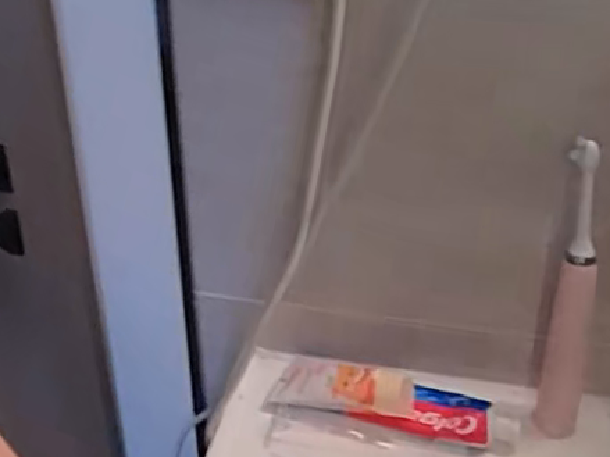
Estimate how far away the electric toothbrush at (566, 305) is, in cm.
58.4
